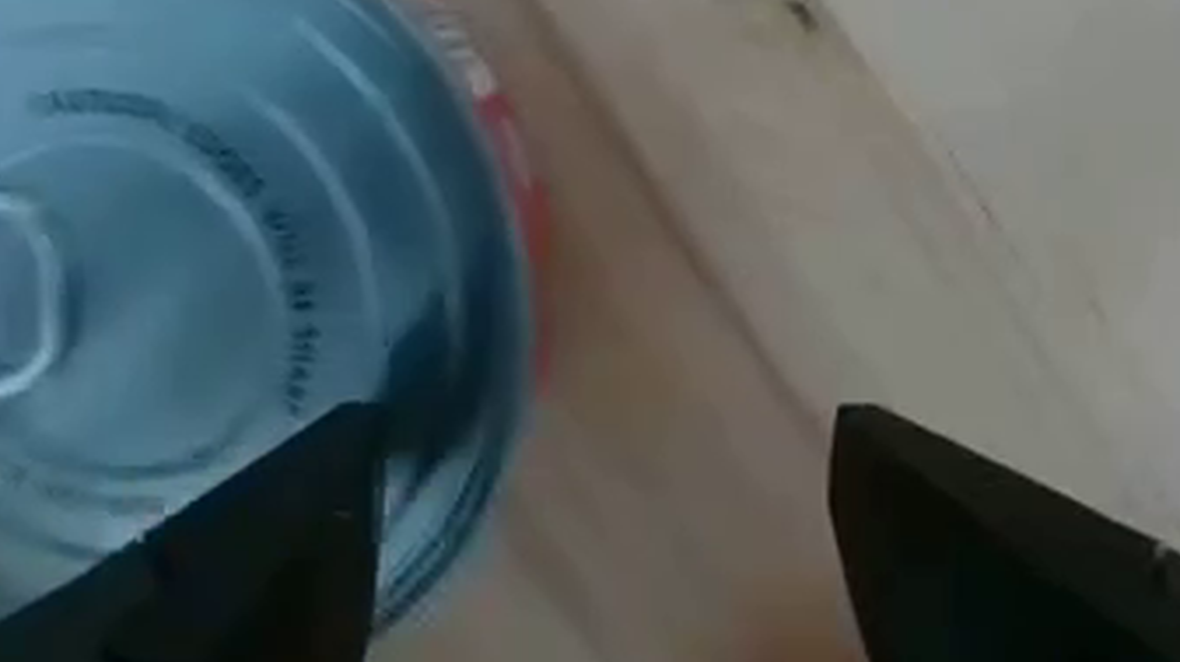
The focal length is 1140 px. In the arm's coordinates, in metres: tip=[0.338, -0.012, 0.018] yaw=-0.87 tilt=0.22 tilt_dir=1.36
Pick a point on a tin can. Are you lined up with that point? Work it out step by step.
Tin can: pixel (99, 229)
Spot straight below the gripper: (624, 359)
Gap right in the picture: about -0.048 m
Gap up in the picture: about 0.021 m
Picture right, in the arm's axes = (cos(yaw), sin(yaw)) = (cos(-0.87), sin(-0.87)) = (0.645, -0.764)
Picture up, in the arm's axes = (-sin(yaw), cos(yaw)) = (0.764, 0.645)
Move = gap right * picture right + gap up * picture up = -0.048 * (0.645, -0.764) + 0.021 * (0.764, 0.645) = (-0.015, 0.050) m
New position = tip + move = (0.338, -0.012) + (-0.015, 0.050) = (0.323, 0.038) m
Length of the move = sqrt((-0.015)^2 + 0.050^2) = 0.052 m
Lined up (within 0.02 m)? 0.052 >= 0.02, so no
